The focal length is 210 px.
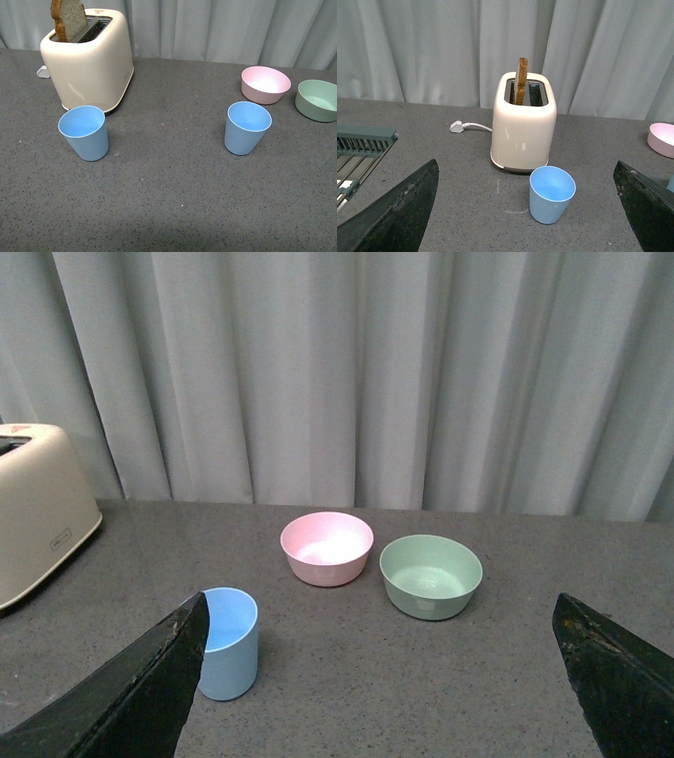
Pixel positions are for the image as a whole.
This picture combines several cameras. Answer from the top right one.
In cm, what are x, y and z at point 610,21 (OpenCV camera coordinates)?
(27.6, -28.2, 54.6)

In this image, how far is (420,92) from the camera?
736 millimetres

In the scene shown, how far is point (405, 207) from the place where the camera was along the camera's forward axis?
0.07 meters

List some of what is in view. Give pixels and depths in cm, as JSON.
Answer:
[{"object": "grey rack", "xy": [361, 152], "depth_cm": 58.5}]

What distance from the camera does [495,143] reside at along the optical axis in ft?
1.48

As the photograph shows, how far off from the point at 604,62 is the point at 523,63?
0.33 metres

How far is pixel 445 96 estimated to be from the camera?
733 mm

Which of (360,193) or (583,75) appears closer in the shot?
(360,193)

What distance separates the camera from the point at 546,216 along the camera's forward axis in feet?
1.18

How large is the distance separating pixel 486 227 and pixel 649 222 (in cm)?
33.5

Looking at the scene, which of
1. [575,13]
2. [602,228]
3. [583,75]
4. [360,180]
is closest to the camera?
[602,228]

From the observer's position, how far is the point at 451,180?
1.491 feet

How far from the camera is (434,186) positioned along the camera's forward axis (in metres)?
0.09

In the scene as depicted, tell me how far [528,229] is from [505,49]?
0.49m

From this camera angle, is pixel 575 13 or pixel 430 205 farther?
pixel 575 13

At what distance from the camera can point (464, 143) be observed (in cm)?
56.3

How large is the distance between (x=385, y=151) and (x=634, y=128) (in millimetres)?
736

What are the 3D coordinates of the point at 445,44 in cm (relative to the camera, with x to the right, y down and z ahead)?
(-17.9, -25.4, 62.9)
